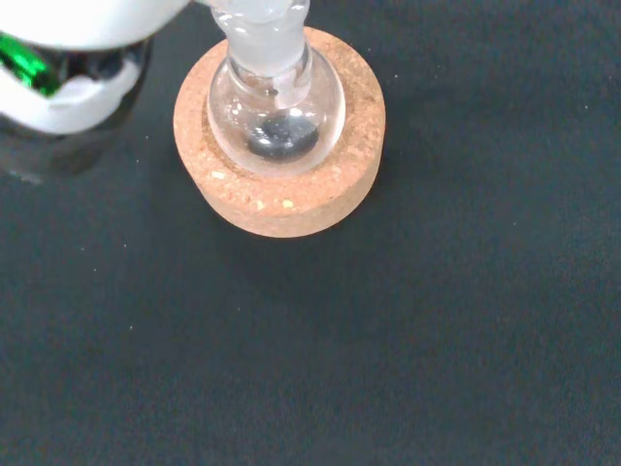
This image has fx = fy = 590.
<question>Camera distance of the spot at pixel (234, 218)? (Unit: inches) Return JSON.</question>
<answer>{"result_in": 9.0}</answer>
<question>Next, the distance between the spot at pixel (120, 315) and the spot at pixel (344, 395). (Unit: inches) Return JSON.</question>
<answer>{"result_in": 3.5}</answer>
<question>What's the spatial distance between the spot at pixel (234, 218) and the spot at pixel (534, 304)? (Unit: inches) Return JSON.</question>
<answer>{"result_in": 4.6}</answer>
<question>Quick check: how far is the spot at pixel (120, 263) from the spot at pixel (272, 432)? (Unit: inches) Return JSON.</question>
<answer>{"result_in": 3.5}</answer>
